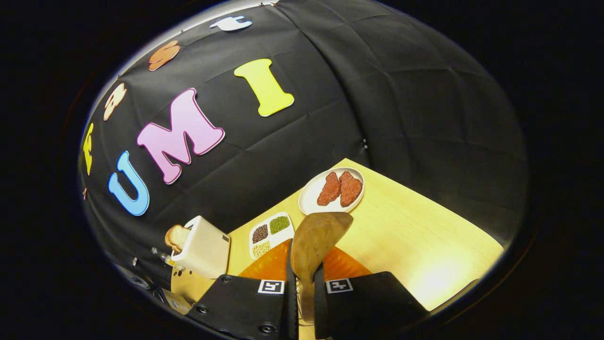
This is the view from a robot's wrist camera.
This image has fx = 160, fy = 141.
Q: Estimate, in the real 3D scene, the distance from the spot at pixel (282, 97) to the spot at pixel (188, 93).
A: About 41.1 cm.
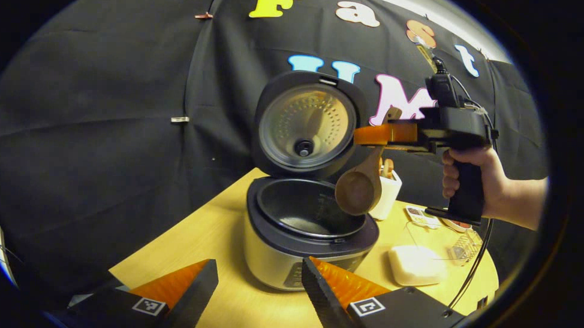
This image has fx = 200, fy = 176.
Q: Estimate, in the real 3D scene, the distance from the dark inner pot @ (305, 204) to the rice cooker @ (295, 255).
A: About 22.8 cm.
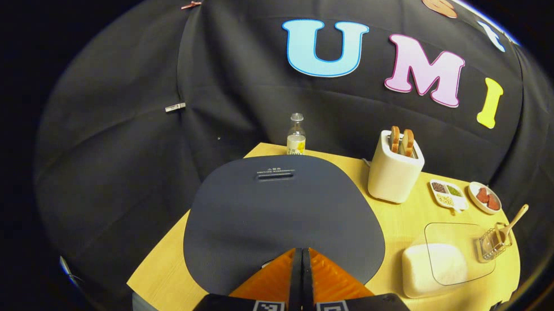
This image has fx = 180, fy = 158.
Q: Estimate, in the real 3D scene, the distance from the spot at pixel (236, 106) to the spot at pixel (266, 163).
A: About 59.7 cm.
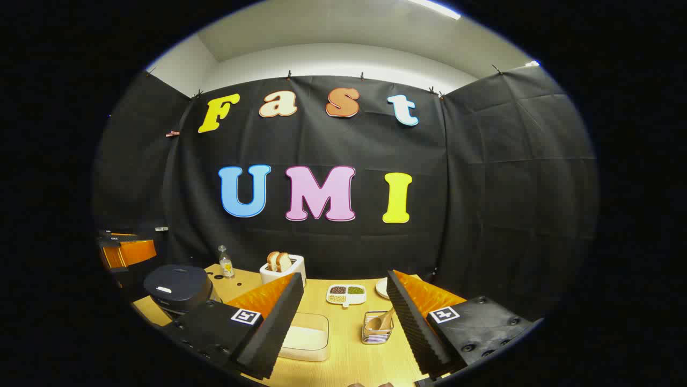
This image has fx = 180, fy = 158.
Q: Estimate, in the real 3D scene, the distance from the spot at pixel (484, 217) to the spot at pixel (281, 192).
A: About 114.2 cm.
